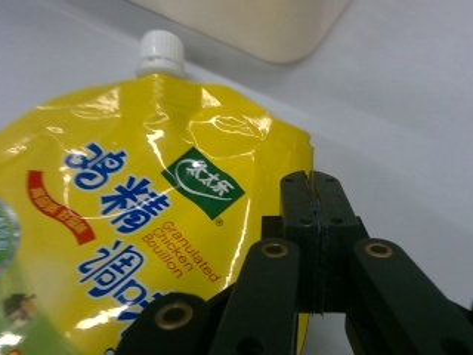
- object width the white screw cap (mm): 19
